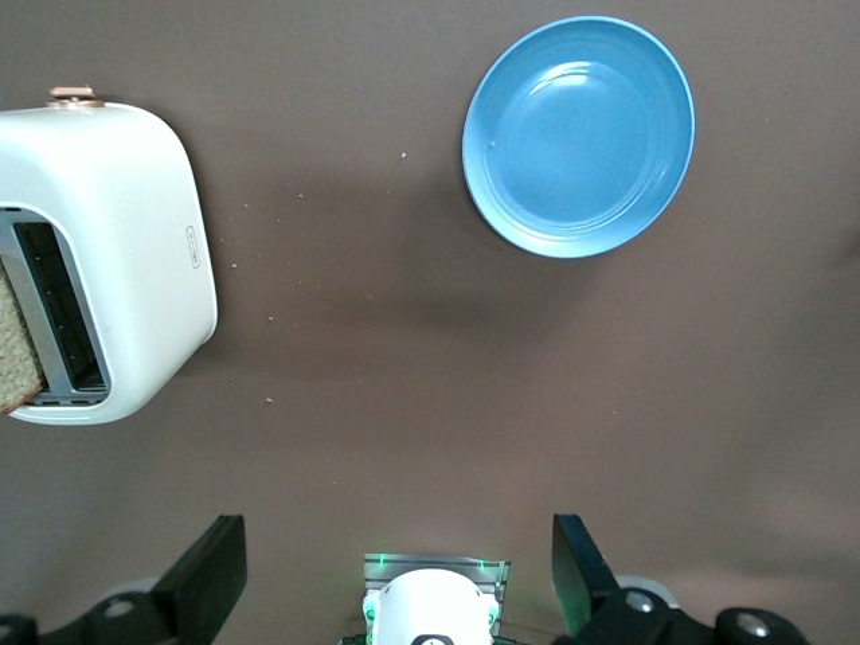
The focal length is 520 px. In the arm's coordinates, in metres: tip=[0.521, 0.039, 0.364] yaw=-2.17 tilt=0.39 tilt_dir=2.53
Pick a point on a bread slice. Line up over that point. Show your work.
Bread slice: at (15, 343)
Where the gripper would land: (423, 215)
Gap right in the picture: about -0.286 m
Gap up in the picture: about -0.040 m
Picture right, in the arm's axes = (cos(yaw), sin(yaw)) = (cos(-2.17), sin(-2.17)) = (-0.564, -0.826)
Picture up, in the arm's axes = (-sin(yaw), cos(yaw)) = (0.826, -0.564)
Move = gap right * picture right + gap up * picture up = -0.286 * (-0.564, -0.826) + (-0.040) * (0.826, -0.564) = (0.128, 0.259) m
Target = tip + move = (0.521, 0.039) + (0.128, 0.259) = (0.649, 0.298) m
Length of the move = sqrt(0.128^2 + 0.259^2) = 0.289 m
Lined up to begin with (within 0.02 m)? 0.289 >= 0.02, so no
